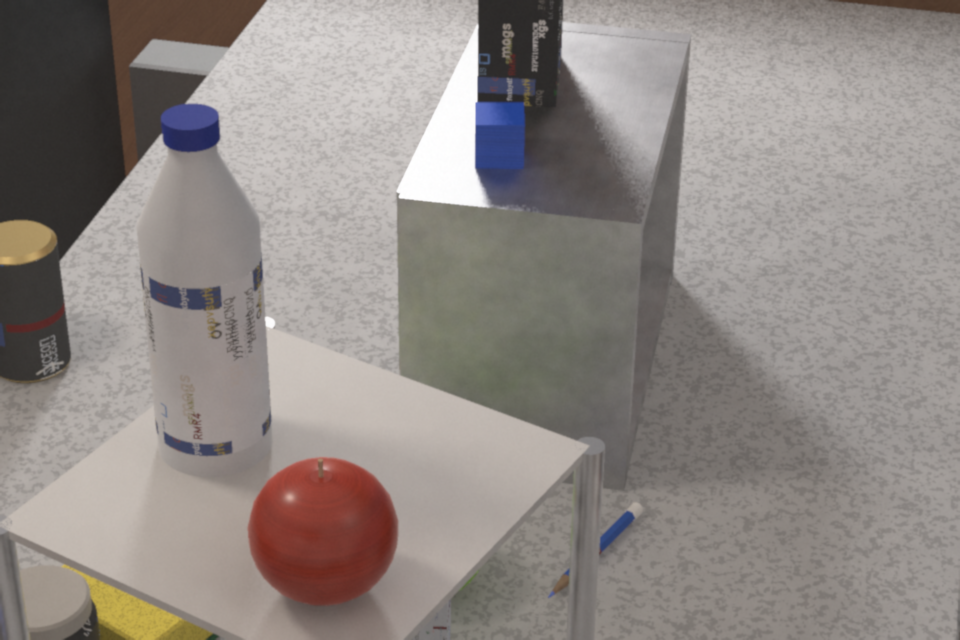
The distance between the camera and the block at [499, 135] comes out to 1.44 m.
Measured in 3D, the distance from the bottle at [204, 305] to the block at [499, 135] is 0.44 m.
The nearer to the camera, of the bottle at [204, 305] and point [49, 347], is the bottle at [204, 305].
